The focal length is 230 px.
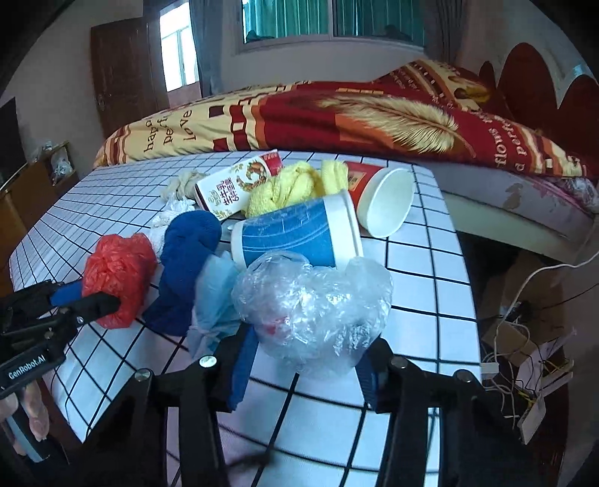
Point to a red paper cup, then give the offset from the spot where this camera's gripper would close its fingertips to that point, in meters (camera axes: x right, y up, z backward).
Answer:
(378, 198), offset (0.064, 0.087, -0.055)

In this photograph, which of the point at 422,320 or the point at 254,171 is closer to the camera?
the point at 422,320

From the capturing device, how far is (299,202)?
19.4 cm

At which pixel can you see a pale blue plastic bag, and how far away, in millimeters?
[215, 292], 120 millimeters

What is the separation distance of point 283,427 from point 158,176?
0.506 meters

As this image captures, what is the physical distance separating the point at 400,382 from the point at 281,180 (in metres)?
0.172

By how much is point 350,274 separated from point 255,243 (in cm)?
6.7

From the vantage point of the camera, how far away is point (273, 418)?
0.111 metres

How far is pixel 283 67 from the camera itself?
139.2cm

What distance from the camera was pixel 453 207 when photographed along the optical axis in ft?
1.474

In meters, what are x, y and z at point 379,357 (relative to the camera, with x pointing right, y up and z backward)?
(0.030, -0.038, -0.079)

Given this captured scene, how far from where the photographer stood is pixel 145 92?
162.0cm

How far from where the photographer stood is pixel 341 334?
90 millimetres

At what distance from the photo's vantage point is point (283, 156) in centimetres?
39.6

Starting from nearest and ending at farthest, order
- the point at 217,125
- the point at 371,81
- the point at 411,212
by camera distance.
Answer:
the point at 411,212, the point at 217,125, the point at 371,81

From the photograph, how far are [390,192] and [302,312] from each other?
0.485ft

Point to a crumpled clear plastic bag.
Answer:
(315, 311)

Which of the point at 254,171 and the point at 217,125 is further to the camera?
the point at 217,125

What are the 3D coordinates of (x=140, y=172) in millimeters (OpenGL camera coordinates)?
(-410, 216, -448)

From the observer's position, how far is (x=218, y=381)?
0.068m
